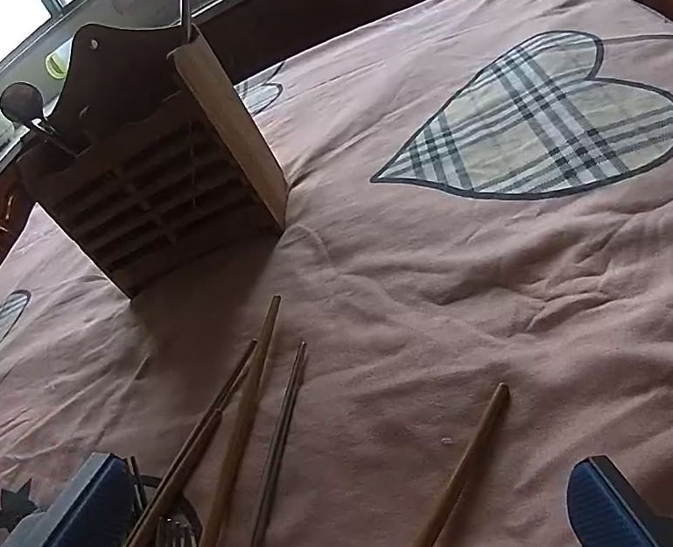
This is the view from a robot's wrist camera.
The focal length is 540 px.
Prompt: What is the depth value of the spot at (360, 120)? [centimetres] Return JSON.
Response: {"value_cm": 41.9}

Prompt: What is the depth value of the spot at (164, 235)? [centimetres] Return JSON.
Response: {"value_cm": 36.2}

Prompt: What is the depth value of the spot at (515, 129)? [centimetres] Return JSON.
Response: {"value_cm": 31.4}

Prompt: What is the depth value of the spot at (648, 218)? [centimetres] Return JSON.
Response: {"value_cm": 21.0}

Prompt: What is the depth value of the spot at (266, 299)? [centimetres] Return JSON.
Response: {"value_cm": 30.7}

